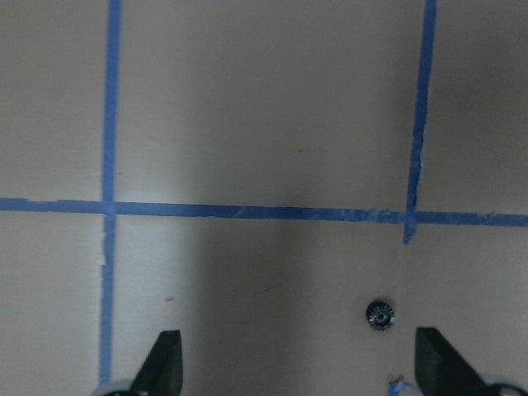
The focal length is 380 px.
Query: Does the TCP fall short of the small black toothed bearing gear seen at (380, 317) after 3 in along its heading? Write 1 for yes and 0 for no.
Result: 1
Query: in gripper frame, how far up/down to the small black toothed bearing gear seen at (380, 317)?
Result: 2.2 in down
